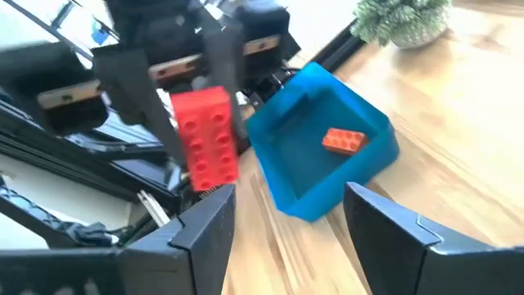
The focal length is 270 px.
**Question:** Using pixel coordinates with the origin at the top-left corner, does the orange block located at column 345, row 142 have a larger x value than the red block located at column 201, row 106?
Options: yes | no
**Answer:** yes

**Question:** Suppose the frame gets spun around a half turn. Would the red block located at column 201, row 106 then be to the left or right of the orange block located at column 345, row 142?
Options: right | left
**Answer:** right

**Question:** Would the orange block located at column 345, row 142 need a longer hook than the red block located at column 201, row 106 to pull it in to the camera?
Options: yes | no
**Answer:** yes

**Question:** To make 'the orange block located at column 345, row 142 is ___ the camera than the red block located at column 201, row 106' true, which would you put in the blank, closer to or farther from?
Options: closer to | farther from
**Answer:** farther from

